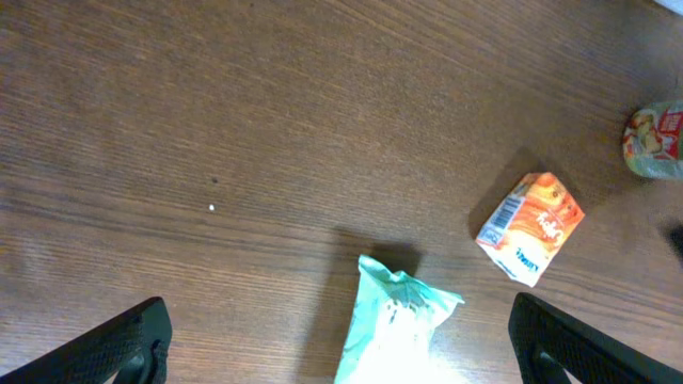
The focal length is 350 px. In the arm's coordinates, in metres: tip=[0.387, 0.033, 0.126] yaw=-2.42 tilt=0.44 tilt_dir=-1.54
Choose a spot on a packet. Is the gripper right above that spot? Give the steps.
Packet: pixel (525, 233)
Going straight down, the gripper lands at: (280, 220)
Offset right in the picture ≈ 0.178 m
Offset up in the picture ≈ -0.014 m
Picture right, in the arm's axes = (cos(yaw), sin(yaw)) = (cos(-2.42), sin(-2.42)) = (-0.751, -0.661)
Picture up, in the arm's axes = (-sin(yaw), cos(yaw)) = (0.661, -0.751)
Move = offset right × picture right + offset up × picture up = 0.178 × (-0.751, -0.661) + (-0.014) × (0.661, -0.751) = (-0.143, -0.107) m
New position = tip + move = (0.387, 0.033) + (-0.143, -0.107) = (0.244, -0.074) m
Length of the move = √((-0.143)² + (-0.107)²) = 0.179 m
Lined up (within 0.02 m)? 0.179 ≥ 0.02, so no
